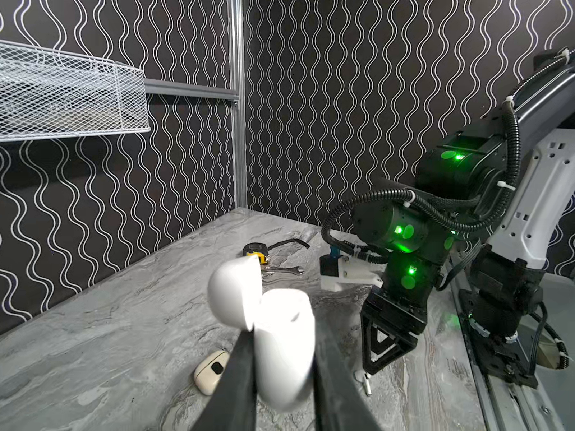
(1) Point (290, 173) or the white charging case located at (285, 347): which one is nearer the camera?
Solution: the white charging case located at (285, 347)
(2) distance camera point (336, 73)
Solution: 707 mm
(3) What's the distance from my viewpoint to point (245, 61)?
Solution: 851 mm
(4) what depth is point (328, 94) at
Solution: 738 mm
